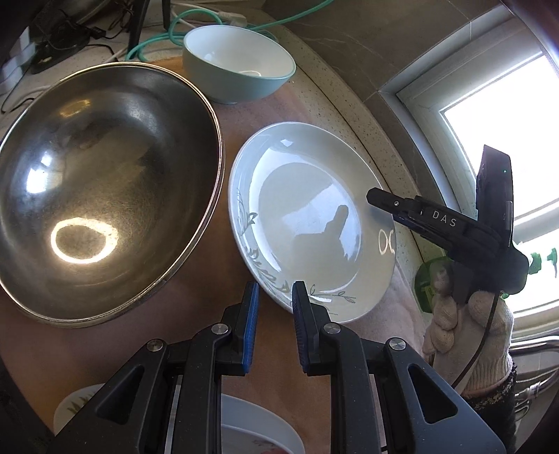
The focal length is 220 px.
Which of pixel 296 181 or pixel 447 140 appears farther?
pixel 447 140

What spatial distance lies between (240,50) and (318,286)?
249 millimetres

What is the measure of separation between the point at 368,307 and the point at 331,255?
59 mm

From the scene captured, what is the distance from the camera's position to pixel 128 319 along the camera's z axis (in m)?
0.107

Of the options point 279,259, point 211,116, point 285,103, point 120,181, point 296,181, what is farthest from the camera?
point 285,103

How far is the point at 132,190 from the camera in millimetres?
121

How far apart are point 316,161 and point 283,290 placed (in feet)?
0.434

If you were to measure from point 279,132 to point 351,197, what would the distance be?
104 mm

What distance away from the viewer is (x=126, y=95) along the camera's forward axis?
0.085m

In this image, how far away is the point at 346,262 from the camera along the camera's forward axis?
0.646ft

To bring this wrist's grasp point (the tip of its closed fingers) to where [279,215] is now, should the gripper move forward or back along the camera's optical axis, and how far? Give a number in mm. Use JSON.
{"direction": "forward", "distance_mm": 45}

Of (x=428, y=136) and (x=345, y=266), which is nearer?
(x=345, y=266)

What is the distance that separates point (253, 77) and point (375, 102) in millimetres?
270

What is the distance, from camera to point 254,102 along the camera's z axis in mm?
202

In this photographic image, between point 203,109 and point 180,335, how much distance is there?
13.7 cm

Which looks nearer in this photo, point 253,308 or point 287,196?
point 253,308

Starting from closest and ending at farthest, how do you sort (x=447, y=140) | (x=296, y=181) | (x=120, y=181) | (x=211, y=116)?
(x=211, y=116), (x=120, y=181), (x=296, y=181), (x=447, y=140)

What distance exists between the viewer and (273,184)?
177 mm

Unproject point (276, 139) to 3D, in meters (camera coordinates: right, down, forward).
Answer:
(0.001, -0.078, 0.169)

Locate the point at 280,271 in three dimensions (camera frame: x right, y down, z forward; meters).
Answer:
(0.003, 0.030, 0.159)

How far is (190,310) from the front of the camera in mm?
128

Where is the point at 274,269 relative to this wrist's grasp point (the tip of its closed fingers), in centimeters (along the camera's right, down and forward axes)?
(-0.1, -0.8, 2.6)

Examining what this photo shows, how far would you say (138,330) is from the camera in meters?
0.108

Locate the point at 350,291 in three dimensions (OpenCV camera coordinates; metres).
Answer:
(0.068, 0.054, 0.182)

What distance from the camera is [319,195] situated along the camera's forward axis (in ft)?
0.657

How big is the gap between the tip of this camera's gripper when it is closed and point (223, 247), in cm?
4.7

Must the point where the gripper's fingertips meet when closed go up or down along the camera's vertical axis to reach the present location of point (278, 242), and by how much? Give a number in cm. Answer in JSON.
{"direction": "up", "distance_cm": 2.6}
